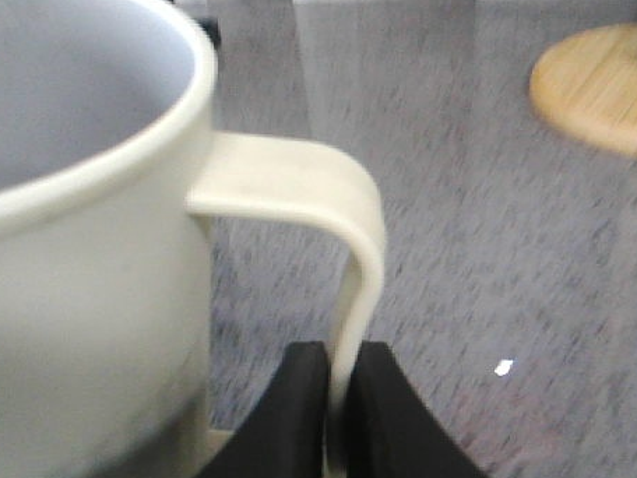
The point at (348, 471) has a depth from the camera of 10 cm.
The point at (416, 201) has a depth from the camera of 29 cm.
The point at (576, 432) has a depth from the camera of 19 cm.
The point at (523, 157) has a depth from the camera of 31 cm.
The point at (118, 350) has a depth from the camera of 9 cm.
